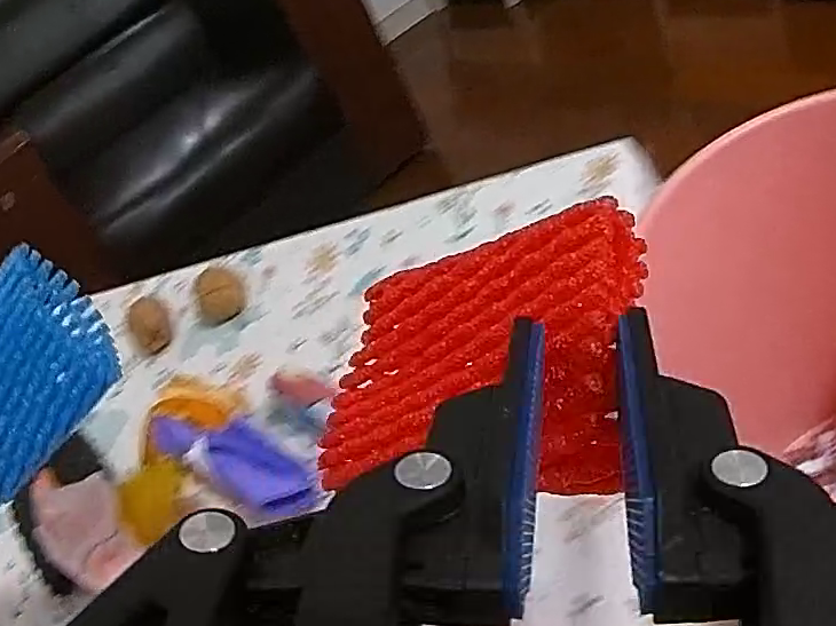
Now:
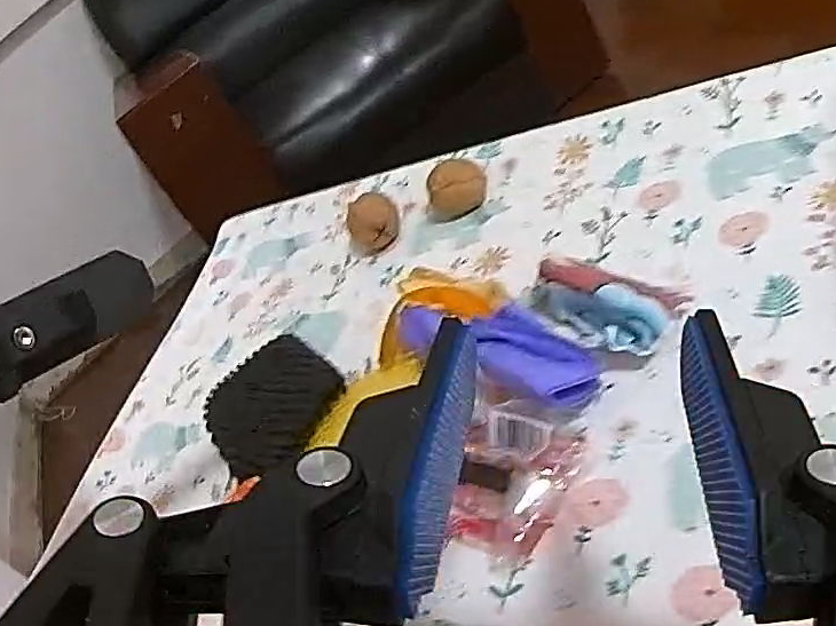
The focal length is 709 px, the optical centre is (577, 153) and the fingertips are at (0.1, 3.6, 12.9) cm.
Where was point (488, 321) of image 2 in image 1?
[221, 431]
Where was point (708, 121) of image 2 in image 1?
[441, 233]
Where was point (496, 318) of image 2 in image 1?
[228, 429]
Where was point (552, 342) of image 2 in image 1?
[272, 454]
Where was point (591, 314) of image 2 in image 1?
[310, 427]
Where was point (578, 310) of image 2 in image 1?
[304, 422]
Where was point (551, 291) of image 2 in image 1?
[284, 402]
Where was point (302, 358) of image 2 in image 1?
[81, 458]
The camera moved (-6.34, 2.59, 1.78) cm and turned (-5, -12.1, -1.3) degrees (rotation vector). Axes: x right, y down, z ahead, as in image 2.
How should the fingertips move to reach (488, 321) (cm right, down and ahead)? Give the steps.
Same point in image 1: (221, 431)
Lens distortion: too large to triangulate
Depth ≈ 28.7 cm
Right of the camera ≈ -3.7 cm
Down from the camera ≈ 7.0 cm
Offset = (right, down, depth) - fingertips = (-3.7, 7.0, 28.7) - (0.1, 3.6, 12.9) = (-3.8, 3.4, 15.8) cm
If I closed now, would that point be between the fingertips? no
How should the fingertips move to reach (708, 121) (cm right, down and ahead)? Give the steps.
Same point in image 1: (441, 233)
Lens distortion: small
With the camera's turn undone = (441, 233) rotated by (5, 12.1, 1.3) degrees = (592, 168)
Shift in x = 592 - 708 = -116 px
Pixels from centre = 592 - 577 = 15 px
Depth = (focal length · move right - pixels from centre · move ahead) / shift = (709 · (-6.34) - 15 · 1.78) / (-116) = (-4495.06 - 26.7) / (-116) = -4521.76 / (-116) = 39.0 cm
Right of the camera = (x - centre x) · depth / focal length = (708 - 577) · 39.0 / 709 = 7.2 cm
Down from the camera = (y - centre y) · depth / focal length = (121 - 153) · 39.0 / 709 = -1.8 cm
Offset = (right, down, depth) - fingertips = (7.2, -1.8, 39.0) - (0.1, 3.6, 12.9) = (7.1, -5.4, 26.1) cm
If I closed now, would that point be between the fingertips? no
